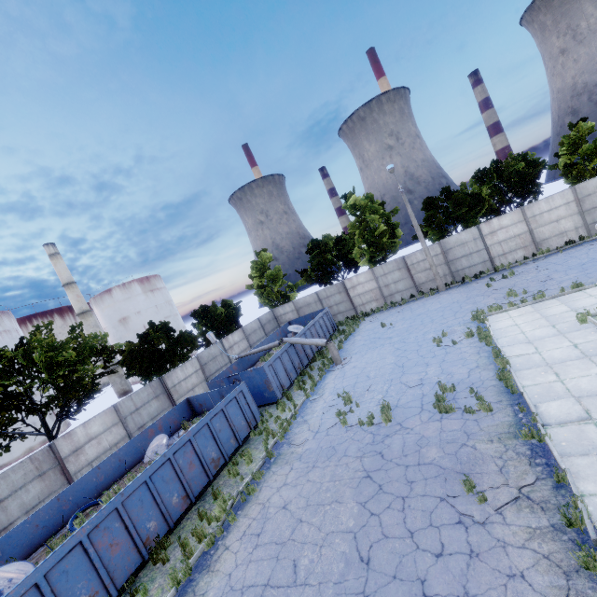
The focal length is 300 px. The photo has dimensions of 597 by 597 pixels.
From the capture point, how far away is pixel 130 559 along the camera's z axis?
849 cm

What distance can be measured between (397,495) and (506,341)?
8295 mm

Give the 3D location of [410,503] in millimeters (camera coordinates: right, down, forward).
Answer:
(2654, 4834, 7047)

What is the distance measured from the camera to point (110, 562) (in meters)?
8.11

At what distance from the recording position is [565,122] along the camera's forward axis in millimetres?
78250

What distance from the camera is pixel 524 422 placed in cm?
788

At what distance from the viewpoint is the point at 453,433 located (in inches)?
338

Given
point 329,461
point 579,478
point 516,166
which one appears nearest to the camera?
point 579,478

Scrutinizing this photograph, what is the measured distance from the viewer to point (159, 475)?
9.92 meters

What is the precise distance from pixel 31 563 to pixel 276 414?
942cm

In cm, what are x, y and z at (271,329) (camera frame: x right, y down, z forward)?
(-273, 321, 3069)

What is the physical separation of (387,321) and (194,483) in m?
16.5

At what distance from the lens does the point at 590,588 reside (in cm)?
442

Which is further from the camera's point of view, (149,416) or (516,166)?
(516,166)

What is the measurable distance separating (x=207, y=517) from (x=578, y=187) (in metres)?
28.0

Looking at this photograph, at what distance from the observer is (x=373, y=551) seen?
6.33m

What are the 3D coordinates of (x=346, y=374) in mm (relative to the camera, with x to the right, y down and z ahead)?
(2600, 4115, 16156)

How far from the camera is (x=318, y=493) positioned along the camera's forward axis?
28.3ft

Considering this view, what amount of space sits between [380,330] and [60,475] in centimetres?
1891

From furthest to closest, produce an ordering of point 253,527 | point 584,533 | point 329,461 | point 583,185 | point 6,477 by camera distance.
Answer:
1. point 583,185
2. point 6,477
3. point 329,461
4. point 253,527
5. point 584,533

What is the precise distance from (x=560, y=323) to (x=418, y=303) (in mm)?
11818

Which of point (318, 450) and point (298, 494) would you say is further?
point (318, 450)

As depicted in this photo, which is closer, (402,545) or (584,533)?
(584,533)
